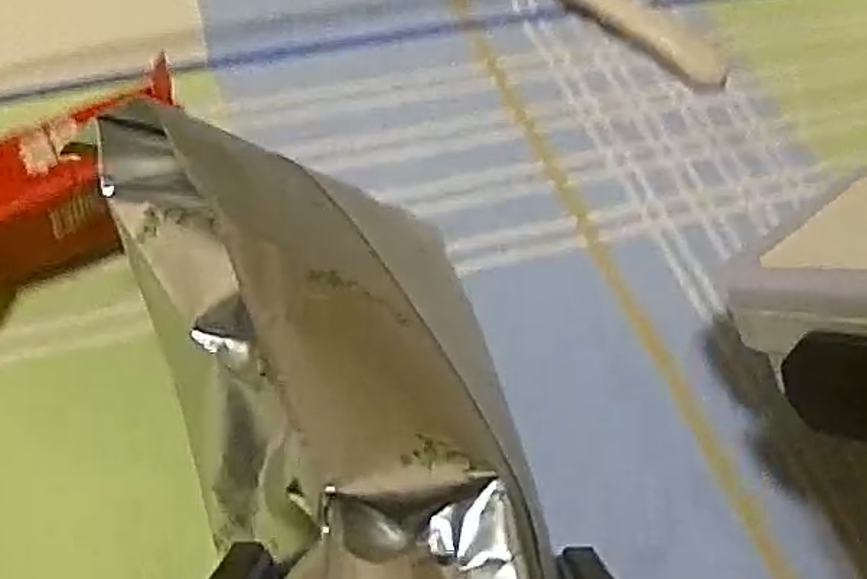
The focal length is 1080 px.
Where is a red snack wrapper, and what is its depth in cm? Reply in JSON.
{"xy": [7, 221], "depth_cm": 20.1}
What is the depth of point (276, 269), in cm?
13.4
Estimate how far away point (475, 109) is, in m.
0.261
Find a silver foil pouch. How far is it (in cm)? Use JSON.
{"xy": [318, 344], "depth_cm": 12.8}
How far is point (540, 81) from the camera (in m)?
0.271
